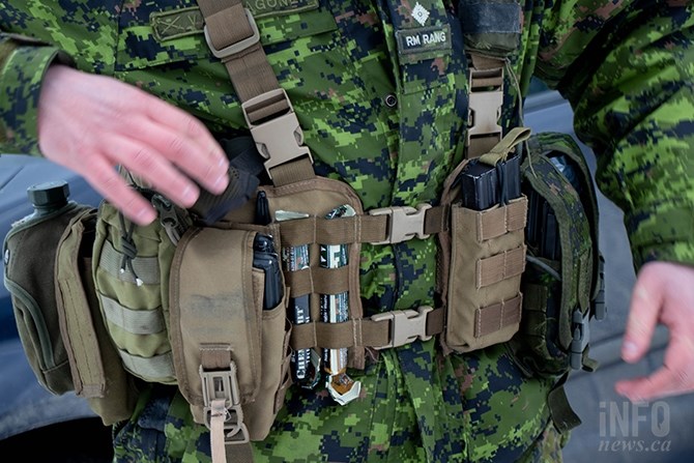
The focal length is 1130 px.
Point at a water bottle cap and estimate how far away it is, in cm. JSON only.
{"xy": [49, 194], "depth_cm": 103.3}
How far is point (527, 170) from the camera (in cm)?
108.2
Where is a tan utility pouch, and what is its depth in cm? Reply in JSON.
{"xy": [483, 264], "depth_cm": 102.7}
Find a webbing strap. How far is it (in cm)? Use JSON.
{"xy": [354, 229], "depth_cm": 97.8}
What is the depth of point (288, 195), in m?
0.95
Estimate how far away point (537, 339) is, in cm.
111.2
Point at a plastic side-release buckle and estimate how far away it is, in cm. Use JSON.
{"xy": [276, 129], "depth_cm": 93.0}
